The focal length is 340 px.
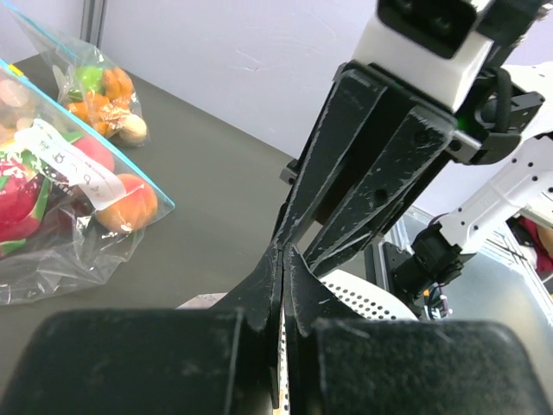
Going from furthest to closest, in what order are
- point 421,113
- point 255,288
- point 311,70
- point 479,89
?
point 311,70, point 479,89, point 421,113, point 255,288

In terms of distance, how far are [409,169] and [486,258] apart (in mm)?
930

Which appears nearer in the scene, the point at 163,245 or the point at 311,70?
the point at 163,245

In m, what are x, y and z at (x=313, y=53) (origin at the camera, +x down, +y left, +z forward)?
(-0.322, -0.067, 0.698)

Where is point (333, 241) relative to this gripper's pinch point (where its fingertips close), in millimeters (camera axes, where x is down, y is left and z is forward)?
(-3, -25, 16)

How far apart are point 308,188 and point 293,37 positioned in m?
0.616

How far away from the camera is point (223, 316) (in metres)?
0.035

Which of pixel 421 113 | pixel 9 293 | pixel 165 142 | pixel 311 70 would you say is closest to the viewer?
pixel 421 113

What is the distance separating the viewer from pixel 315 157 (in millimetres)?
169

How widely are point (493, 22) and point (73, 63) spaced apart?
52.7cm

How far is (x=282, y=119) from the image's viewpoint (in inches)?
31.20

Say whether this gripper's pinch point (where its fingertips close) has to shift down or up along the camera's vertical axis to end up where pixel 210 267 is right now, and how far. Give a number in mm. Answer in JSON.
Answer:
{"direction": "down", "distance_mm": 64}

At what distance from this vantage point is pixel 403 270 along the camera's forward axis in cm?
61.6

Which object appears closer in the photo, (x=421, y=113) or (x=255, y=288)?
(x=255, y=288)

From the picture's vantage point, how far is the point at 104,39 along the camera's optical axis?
729 millimetres

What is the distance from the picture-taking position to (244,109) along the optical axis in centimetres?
78.8

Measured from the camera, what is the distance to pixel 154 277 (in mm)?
418

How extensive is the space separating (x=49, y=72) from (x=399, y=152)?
66.2 cm

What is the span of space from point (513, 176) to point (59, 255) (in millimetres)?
567

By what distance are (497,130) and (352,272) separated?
0.400 meters

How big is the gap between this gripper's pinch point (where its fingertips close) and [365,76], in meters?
0.090

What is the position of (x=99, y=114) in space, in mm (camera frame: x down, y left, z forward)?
(-139, 269, 496)

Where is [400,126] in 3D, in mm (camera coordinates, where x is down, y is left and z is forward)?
(-37, -54, 153)

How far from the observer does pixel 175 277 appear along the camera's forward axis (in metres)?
0.433

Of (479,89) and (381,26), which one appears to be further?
(479,89)

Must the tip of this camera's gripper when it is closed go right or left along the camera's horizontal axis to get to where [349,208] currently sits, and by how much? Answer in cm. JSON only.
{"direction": "right", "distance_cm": 3.2}

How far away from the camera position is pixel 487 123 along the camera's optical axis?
0.824ft
